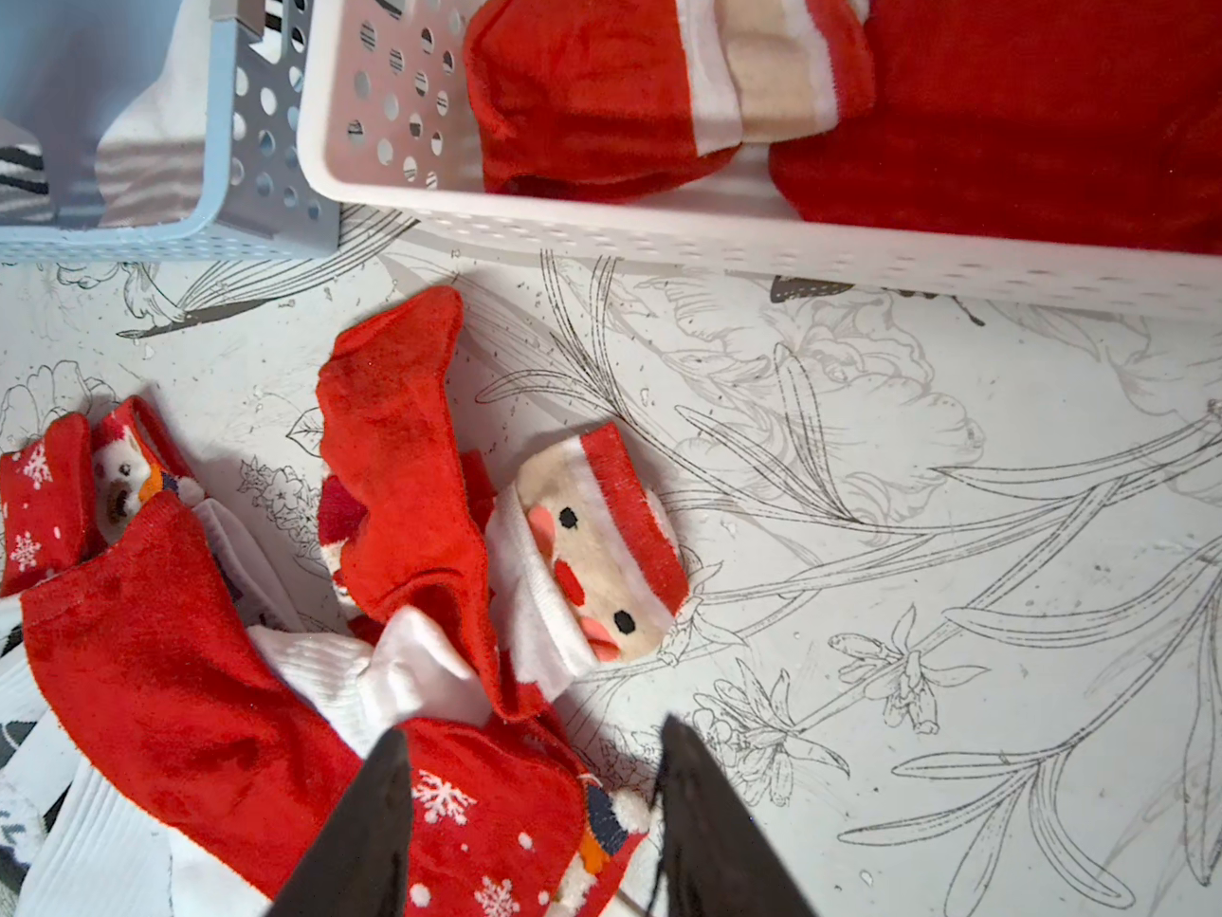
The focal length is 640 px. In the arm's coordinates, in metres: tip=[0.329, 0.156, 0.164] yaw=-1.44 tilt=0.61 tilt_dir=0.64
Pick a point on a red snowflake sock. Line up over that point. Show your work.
Red snowflake sock: at (496, 871)
Going straight down, the gripper lands at: (666, 581)
Gap right in the picture ≈ -0.059 m
Gap up in the picture ≈ -0.097 m
Picture right, in the arm's axes = (cos(yaw), sin(yaw)) = (cos(-1.44), sin(-1.44)) = (0.130, -0.991)
Picture up, in the arm's axes = (-sin(yaw), cos(yaw)) = (0.991, 0.130)
Move = gap right * picture right + gap up * picture up = -0.059 * (0.130, -0.991) + (-0.097) * (0.991, 0.130) = (-0.104, 0.046) m
Goal = tip + move = (0.329, 0.156) + (-0.104, 0.046) = (0.225, 0.202) m
Length of the move = sqrt((-0.104)^2 + 0.046^2) = 0.114 m
Already lined up (within 0.02 m)? 0.114 >= 0.02, so no
